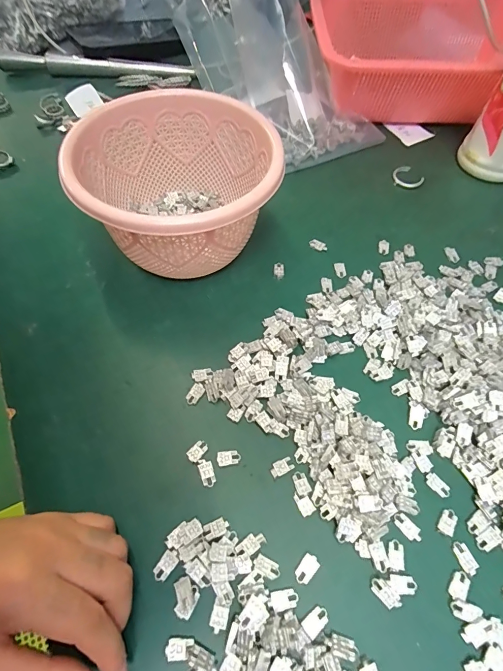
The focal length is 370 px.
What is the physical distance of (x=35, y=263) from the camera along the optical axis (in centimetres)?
29.5

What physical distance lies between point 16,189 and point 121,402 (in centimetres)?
25.9

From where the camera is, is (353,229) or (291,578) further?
(353,229)

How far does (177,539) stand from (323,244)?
0.252 meters

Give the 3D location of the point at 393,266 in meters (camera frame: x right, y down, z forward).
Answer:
(0.121, -0.059, 0.317)

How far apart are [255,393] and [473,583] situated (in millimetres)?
157

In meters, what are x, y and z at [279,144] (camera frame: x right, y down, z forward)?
(0.019, -0.130, 0.249)

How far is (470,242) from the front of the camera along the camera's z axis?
338 millimetres

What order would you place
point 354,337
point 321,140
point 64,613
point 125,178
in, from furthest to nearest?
point 321,140 > point 125,178 > point 354,337 > point 64,613

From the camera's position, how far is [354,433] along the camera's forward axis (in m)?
0.232

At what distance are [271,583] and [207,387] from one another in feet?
0.386

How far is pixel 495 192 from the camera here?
377 millimetres

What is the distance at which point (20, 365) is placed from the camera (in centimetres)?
25.4

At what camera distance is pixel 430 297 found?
0.965 ft

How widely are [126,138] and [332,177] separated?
8.09 inches

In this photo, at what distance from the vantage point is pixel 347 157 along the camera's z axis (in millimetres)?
399

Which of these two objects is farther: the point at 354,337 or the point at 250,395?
the point at 354,337

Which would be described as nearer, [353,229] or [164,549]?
[164,549]

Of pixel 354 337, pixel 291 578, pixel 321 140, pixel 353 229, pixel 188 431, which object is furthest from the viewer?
pixel 321 140

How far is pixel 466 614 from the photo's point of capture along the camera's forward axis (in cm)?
19.5

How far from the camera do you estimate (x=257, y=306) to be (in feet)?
0.940

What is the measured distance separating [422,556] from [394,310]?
16.1cm

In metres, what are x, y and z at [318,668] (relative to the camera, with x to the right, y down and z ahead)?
(0.032, 0.159, 0.179)
